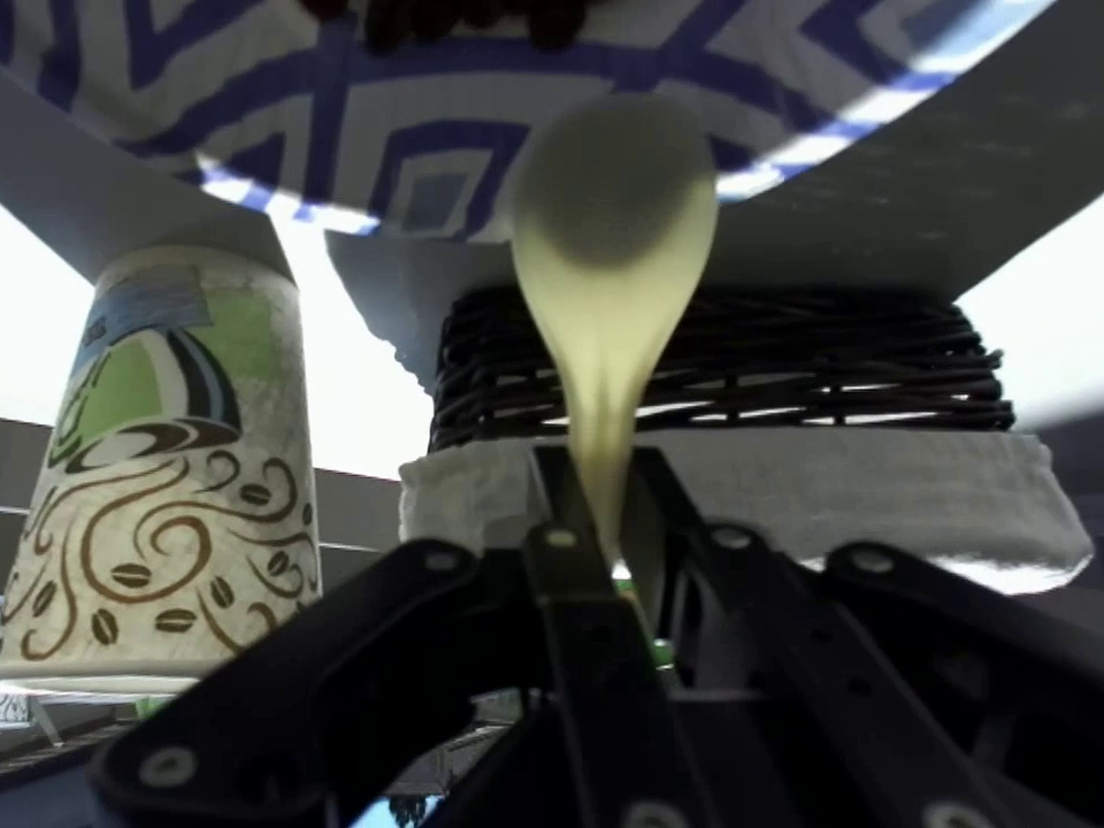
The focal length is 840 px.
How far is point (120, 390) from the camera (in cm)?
20.8
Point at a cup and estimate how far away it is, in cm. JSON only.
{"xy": [166, 570], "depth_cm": 18.9}
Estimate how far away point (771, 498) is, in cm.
21.2
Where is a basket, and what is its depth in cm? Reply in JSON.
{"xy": [784, 358], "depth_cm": 23.8}
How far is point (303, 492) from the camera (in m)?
0.225
